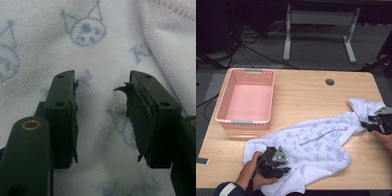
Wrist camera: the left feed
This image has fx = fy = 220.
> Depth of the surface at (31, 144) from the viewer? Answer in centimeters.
Depth: 6.6 centimeters.
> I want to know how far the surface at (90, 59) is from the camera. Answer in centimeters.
Roughly 13.9 centimeters from the viewpoint.
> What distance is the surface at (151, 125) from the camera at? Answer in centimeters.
The camera is 8.2 centimeters from the surface at (151, 125).
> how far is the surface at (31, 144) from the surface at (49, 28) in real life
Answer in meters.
It's about 0.085 meters.
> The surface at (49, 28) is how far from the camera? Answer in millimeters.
Approximately 130 millimeters.
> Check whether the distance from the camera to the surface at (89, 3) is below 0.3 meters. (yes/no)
Yes.
